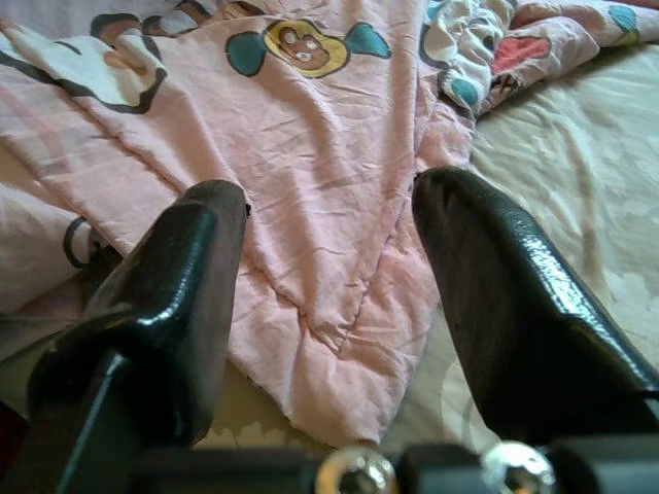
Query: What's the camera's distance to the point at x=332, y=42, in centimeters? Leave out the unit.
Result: 38.0
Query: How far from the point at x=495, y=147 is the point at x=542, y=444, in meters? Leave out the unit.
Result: 0.361
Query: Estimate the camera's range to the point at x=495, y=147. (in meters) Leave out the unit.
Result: 0.384
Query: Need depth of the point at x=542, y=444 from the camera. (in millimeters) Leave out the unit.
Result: 68
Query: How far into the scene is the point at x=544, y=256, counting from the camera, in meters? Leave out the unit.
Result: 0.061
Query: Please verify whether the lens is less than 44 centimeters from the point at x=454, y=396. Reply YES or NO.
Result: YES.
